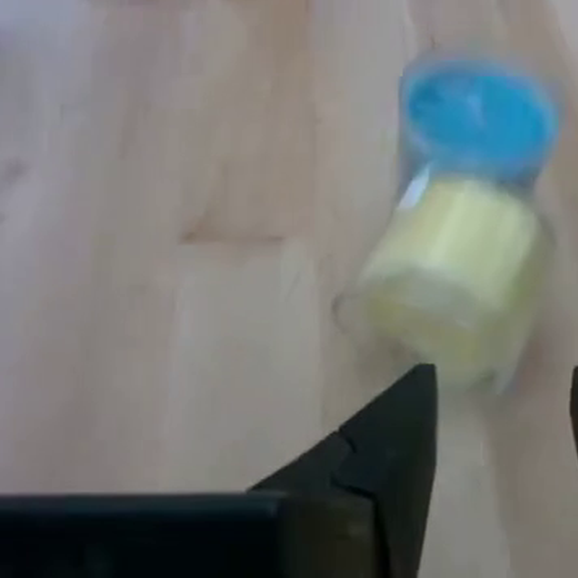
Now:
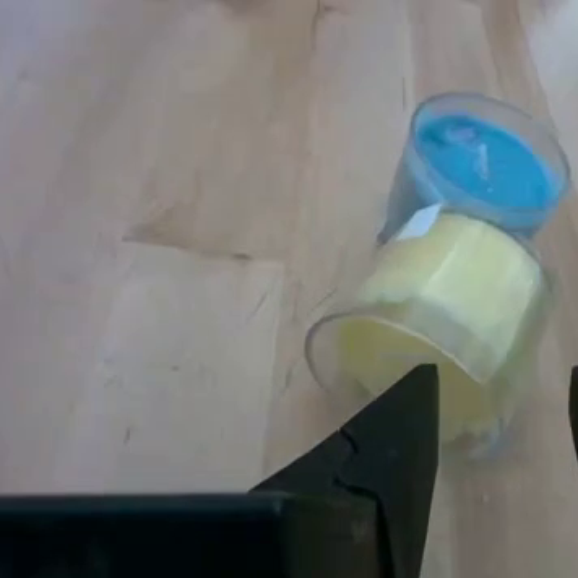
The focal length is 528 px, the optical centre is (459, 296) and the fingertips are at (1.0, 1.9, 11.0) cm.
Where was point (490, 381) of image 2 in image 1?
[494, 328]
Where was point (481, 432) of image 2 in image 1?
[498, 370]
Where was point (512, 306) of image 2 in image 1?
[508, 258]
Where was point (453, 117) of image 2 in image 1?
[442, 73]
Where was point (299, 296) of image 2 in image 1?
[331, 265]
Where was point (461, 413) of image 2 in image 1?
[474, 359]
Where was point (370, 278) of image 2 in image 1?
[375, 255]
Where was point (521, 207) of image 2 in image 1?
[519, 149]
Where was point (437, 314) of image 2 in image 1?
[437, 281]
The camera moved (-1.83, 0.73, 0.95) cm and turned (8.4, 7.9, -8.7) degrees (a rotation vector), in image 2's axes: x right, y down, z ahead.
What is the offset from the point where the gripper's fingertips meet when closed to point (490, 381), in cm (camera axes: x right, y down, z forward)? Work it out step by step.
Match in image 1: (494, 328)
Lens distortion: small
Without the rotation = (494, 328) rotated by (-8.4, -7.9, 8.7) degrees = (410, 406)
Parallax in x = 410 - 490 = -80 px
Pixels from centre = 410 - 459 = -49 px
Depth = (focal length * move right - pixels from centre * move ahead) / parallax = (528 * (-1.83) - (-49) * 0.95) / (-80) = (-966.24 - (-46.55)) / (-80) = -919.69 / (-80) = 11.5 cm
Right of the camera = (x - centre x) * depth / focal length = (490 - 459) * 11.5 / 528 = 0.7 cm
Down from the camera = (y - centre y) * depth / focal length = (381 - 296) * 11.5 / 528 = 1.9 cm
Offset = (right, down, depth) - fingertips = (0.7, 1.9, 11.5) - (1.0, 1.9, 11.0) = (-0.3, 0.0, 0.5) cm
Between the fingers? maybe
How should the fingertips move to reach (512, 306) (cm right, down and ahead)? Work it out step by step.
Match in image 1: (508, 258)
Lens distortion: small
Without the rotation = (508, 258) rotated by (-8.4, -7.9, 8.7) degrees = (434, 338)
Parallax in x = 434 - 512 = -78 px
Pixels from centre = 434 - 459 = -25 px
Depth = (focal length * move right - pixels from centre * move ahead) / parallax = (528 * (-1.83) - (-25) * 0.95) / (-78) = (-966.24 - (-23.75)) / (-78) = -942.49 / (-78) = 12.1 cm
Right of the camera = (x - centre x) * depth / focal length = (512 - 459) * 12.1 / 528 = 1.2 cm
Down from the camera = (y - centre y) * depth / focal length = (306 - 296) * 12.1 / 528 = 0.2 cm
Offset = (right, down, depth) - fingertips = (1.2, 0.2, 12.1) - (1.0, 1.9, 11.0) = (0.2, -1.7, 1.1) cm
Between the fingers? no
